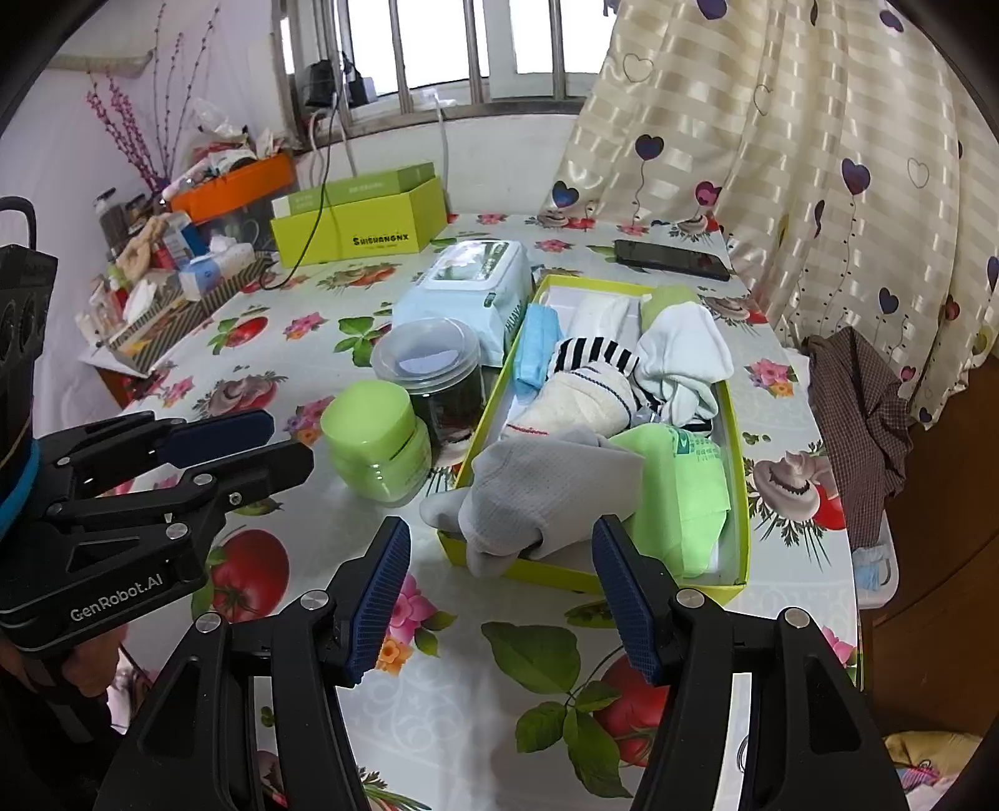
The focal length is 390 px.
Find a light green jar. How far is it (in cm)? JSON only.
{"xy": [379, 446], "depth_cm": 18.8}
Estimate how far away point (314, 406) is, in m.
0.296
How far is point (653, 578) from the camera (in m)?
0.084
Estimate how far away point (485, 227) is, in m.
0.588
